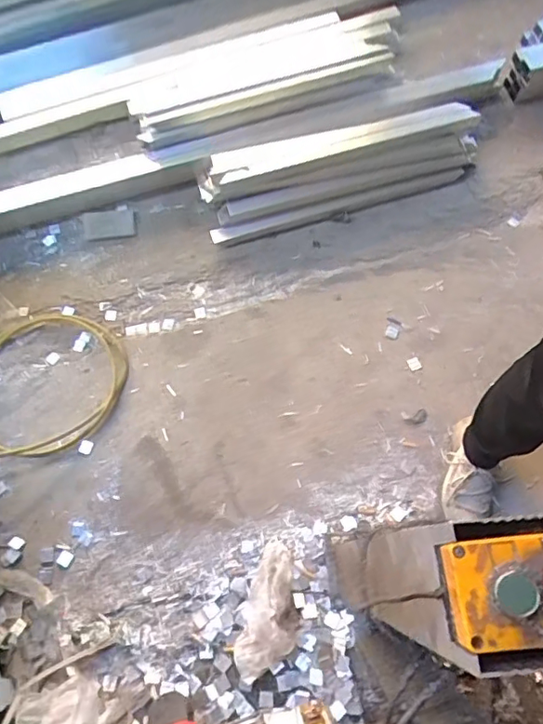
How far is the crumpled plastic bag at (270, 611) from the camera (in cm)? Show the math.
Edges: (286, 545), (248, 683)
Actual size ≈ 28.1 cm
Size in pixels = √((286 - 248)² + (683 - 545)²) = 143 px
Focal length ≈ 540 px
Distance = focal length · actual size / size in pixels = 540 · 28.1 / 143 = 106.1 cm
